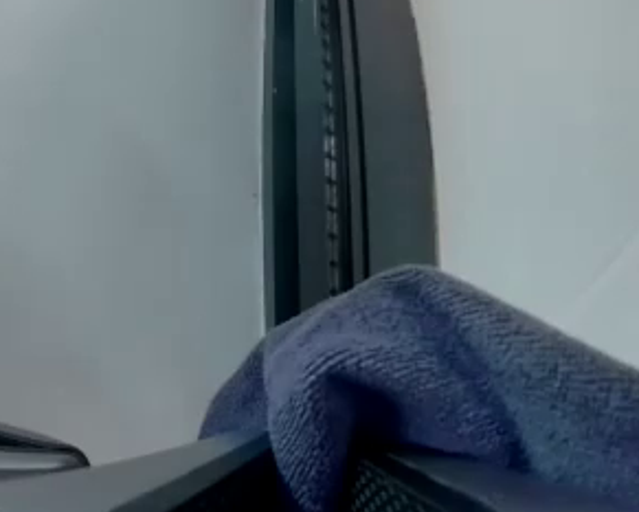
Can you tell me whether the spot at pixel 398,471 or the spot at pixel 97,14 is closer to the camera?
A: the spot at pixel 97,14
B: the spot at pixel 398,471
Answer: B
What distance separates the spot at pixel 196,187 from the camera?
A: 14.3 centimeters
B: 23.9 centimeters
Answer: B
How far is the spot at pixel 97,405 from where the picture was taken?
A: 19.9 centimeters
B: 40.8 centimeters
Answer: A
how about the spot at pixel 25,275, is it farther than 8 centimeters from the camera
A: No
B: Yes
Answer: B
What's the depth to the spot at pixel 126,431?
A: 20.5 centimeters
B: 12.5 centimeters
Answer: A
